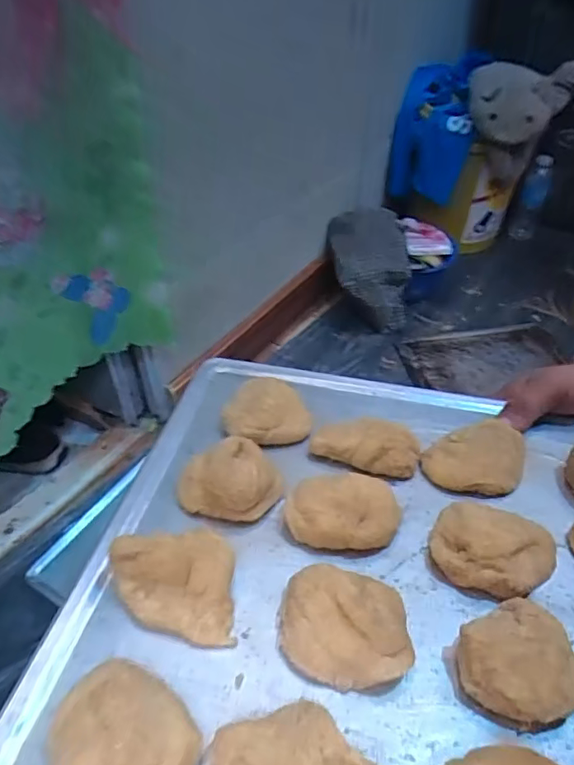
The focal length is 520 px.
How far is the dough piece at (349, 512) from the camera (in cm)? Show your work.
Endpoints: (283, 513), (401, 513)
Actual size ≈ 6.5 cm
Apparent size = 401 - 283 = 118 px
Depth = focal length * actual size / apparent size = 520 * 6.5 / 118 = 28.6 cm
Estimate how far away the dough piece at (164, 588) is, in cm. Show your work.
Endpoints: (109, 566), (235, 566)
Actual size ≈ 5.9 cm
Apparent size = 235 - 109 = 126 px
Depth = focal length * actual size / apparent size = 520 * 5.9 / 126 = 24.3 cm
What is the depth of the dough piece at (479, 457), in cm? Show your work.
Endpoints: (420, 455), (526, 455)
Actual size ≈ 6.6 cm
Apparent size = 526 - 420 = 106 px
Depth = focal length * actual size / apparent size = 520 * 6.6 / 106 = 32.4 cm
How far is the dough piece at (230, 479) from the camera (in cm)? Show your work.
Endpoints: (176, 488), (283, 488)
Actual size ≈ 6.1 cm
Apparent size = 283 - 176 = 107 px
Depth = focal length * actual size / apparent size = 520 * 6.1 / 107 = 29.6 cm
